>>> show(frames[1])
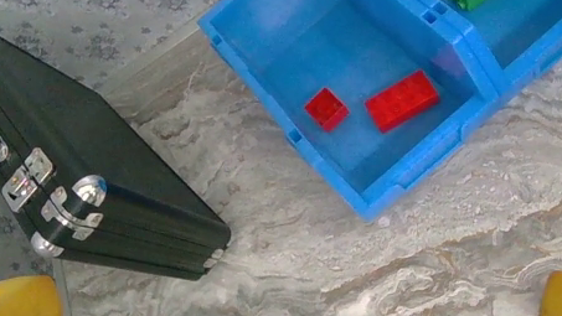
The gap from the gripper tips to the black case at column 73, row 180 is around 274 mm.
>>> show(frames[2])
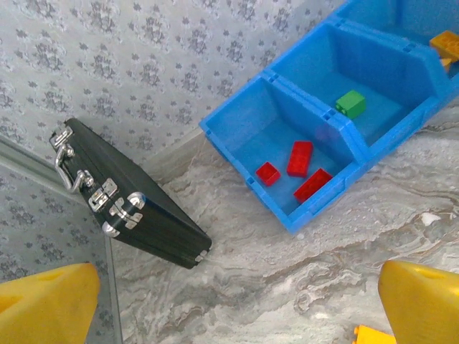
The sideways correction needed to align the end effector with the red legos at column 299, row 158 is 110 mm to the right.
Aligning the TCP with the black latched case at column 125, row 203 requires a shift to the left.
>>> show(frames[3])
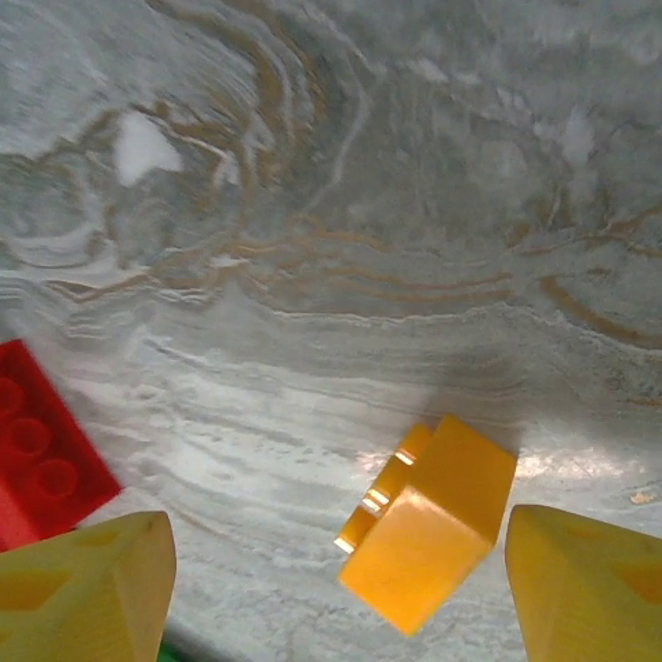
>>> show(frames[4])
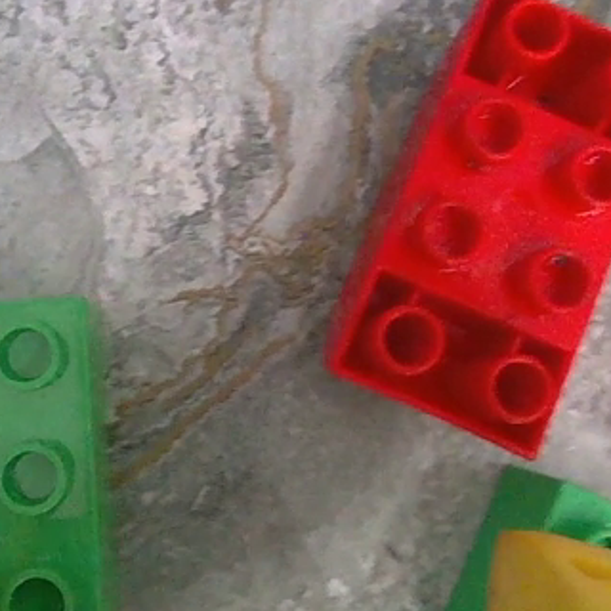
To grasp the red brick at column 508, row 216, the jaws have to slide right.
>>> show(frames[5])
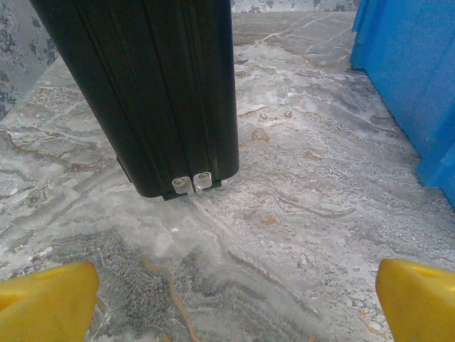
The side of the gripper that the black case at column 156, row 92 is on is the left.
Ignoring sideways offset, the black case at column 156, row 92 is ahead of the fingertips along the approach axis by 46 mm.
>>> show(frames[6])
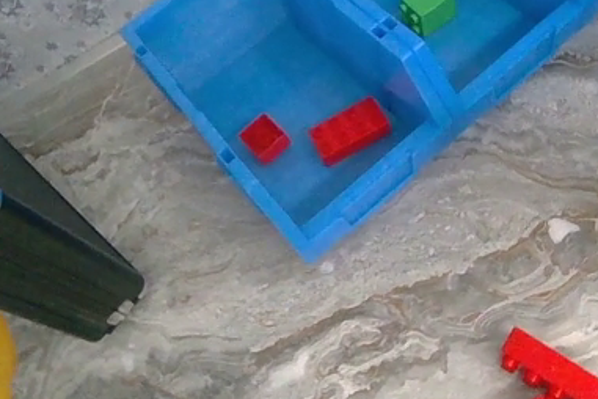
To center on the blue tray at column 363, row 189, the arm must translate right.
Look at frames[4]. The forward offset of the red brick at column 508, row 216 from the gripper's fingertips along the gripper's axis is 32 mm.
